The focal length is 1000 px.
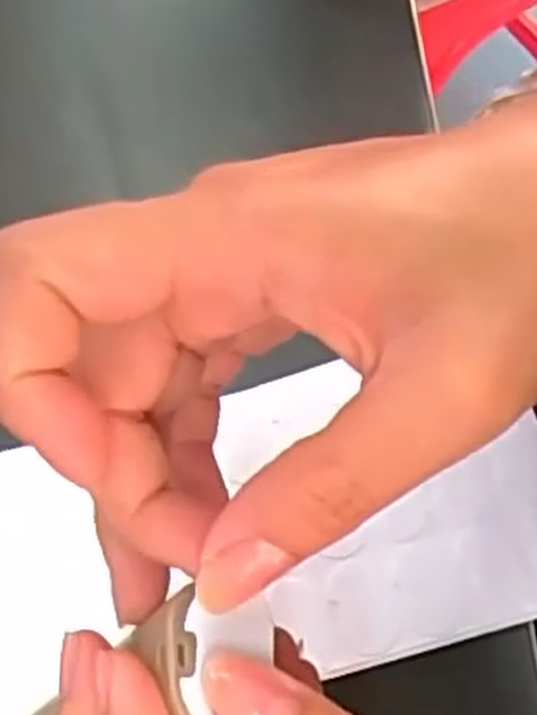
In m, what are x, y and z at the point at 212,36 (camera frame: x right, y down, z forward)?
(-0.026, -0.145, 0.454)

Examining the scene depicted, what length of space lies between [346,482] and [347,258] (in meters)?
0.039

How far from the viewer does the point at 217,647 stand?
185 mm

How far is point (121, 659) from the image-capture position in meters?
0.182

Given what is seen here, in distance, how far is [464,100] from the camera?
3.566ft

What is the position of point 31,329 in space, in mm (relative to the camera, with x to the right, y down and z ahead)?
(-39, -5, 163)

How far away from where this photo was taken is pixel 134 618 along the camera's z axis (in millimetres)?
201

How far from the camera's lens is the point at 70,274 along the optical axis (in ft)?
0.529

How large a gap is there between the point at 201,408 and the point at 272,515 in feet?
0.166

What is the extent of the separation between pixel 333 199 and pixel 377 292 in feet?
0.056

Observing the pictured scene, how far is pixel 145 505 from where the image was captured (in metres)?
0.188

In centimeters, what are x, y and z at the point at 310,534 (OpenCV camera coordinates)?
(0.7, 3.1, 17.6)

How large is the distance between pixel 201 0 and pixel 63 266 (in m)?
0.317

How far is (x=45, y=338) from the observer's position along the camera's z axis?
16.4 centimetres

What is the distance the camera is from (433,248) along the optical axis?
0.557 feet

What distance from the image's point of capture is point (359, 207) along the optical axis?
0.548ft
